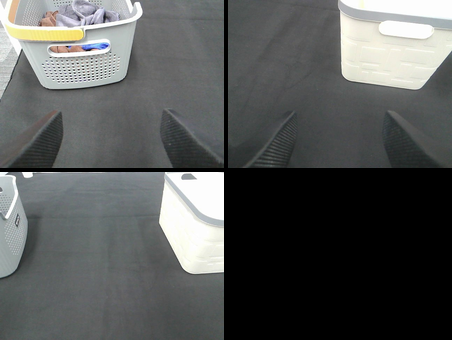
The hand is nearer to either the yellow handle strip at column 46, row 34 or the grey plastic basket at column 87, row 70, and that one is the yellow handle strip.
